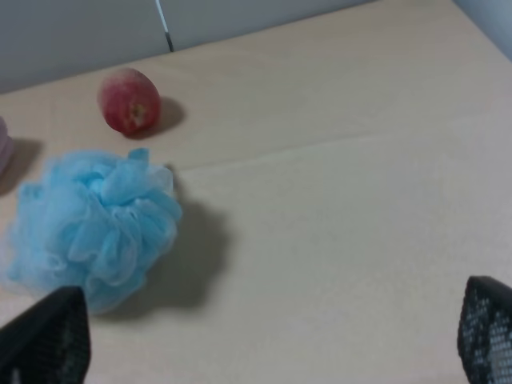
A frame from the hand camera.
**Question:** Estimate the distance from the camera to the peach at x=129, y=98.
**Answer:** 53.1 cm.

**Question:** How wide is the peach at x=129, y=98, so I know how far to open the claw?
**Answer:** 6.4 cm.

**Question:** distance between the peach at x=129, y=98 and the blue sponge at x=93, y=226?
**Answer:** 21.2 cm.

